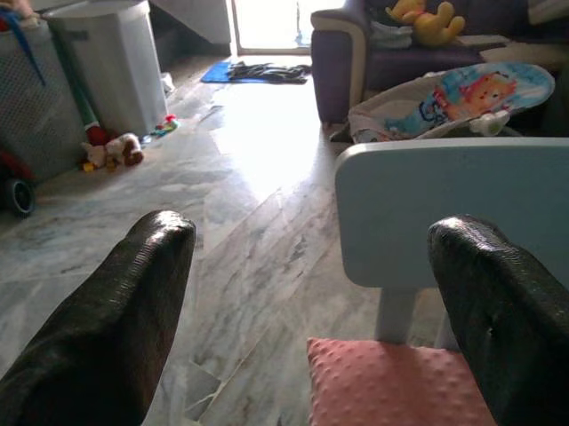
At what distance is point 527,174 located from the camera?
0.36 metres

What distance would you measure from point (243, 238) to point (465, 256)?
110.5 centimetres

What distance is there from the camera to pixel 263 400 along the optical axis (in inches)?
31.91

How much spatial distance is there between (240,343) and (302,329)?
0.525ft

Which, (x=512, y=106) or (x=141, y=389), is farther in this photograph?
(x=512, y=106)

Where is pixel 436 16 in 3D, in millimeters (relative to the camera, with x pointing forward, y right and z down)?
(1442, 591, -806)

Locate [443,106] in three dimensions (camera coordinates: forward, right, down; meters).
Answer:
(1.336, 0.572, -0.409)

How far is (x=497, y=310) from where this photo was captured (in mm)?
69

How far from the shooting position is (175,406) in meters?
0.81

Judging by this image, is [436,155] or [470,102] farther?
[470,102]

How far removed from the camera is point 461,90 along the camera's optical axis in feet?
4.36

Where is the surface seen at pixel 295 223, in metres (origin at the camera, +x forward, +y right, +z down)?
(1.205, 0.022, 0.024)

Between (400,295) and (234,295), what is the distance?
0.63m

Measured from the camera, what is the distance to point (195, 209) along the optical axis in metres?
1.28

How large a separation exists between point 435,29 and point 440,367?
1436 millimetres

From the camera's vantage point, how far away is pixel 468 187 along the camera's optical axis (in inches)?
14.75

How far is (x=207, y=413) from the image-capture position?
803 millimetres

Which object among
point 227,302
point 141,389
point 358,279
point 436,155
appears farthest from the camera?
point 227,302

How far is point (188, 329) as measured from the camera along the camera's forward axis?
94.0cm

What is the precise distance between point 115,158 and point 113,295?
1609 millimetres

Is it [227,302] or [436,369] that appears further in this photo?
[227,302]

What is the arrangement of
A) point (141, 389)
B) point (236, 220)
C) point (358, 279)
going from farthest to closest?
1. point (236, 220)
2. point (358, 279)
3. point (141, 389)

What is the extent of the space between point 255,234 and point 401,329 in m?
0.74
